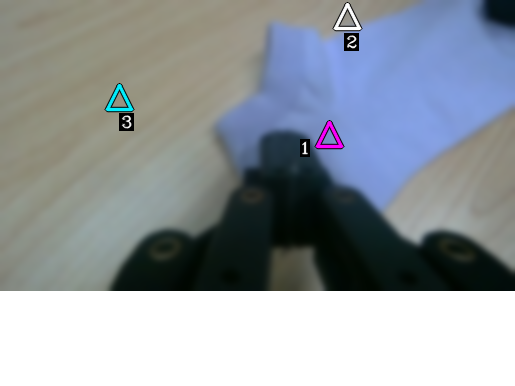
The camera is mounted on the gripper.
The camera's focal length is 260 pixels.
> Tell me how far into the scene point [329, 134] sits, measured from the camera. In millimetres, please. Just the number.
103
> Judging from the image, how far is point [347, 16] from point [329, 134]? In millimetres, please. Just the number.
92
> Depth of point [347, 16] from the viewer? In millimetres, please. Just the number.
154
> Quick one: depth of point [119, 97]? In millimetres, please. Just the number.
129
